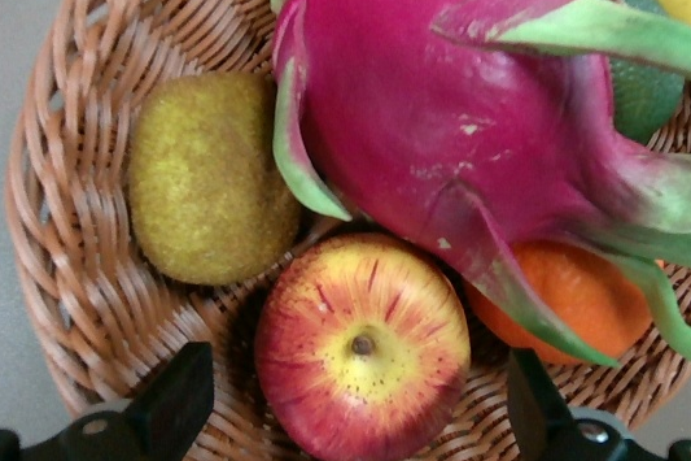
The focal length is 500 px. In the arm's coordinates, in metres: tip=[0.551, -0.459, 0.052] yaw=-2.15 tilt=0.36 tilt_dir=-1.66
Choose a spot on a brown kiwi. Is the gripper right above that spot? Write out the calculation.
Brown kiwi: pixel (208, 178)
Going straight down, the gripper lands at: (361, 376)
Gap right in the picture: about -0.047 m
Gap up in the picture: about 0.064 m
Picture right, in the arm's axes = (cos(yaw), sin(yaw)) = (cos(-2.15), sin(-2.15)) = (-0.547, -0.837)
Picture up, in the arm's axes = (-sin(yaw), cos(yaw)) = (0.837, -0.547)
Move = gap right * picture right + gap up * picture up = -0.047 * (-0.547, -0.837) + 0.064 * (0.837, -0.547) = (0.079, 0.004) m
New position = tip + move = (0.551, -0.459) + (0.079, 0.004) = (0.630, -0.455) m
Distance to move = sqrt(0.079^2 + 0.004^2) = 0.079 m
Lined up (within 0.02 m)? 0.079 >= 0.02, so no
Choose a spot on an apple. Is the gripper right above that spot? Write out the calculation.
Apple: pixel (363, 347)
Going straight down, the gripper lands at: (361, 376)
Gap right in the picture: about -0.002 m
Gap up in the picture: about 0.013 m
Picture right, in the arm's axes = (cos(yaw), sin(yaw)) = (cos(-2.15), sin(-2.15)) = (-0.547, -0.837)
Picture up, in the arm's axes = (-sin(yaw), cos(yaw)) = (0.837, -0.547)
Move = gap right * picture right + gap up * picture up = -0.002 * (-0.547, -0.837) + 0.013 * (0.837, -0.547) = (0.012, -0.005) m
New position = tip + move = (0.551, -0.459) + (0.012, -0.005) = (0.563, -0.464) m
Distance to move = sqrt(0.012^2 + (-0.005)^2) = 0.013 m
Lined up (within 0.02 m)? 0.013 < 0.02, so yes
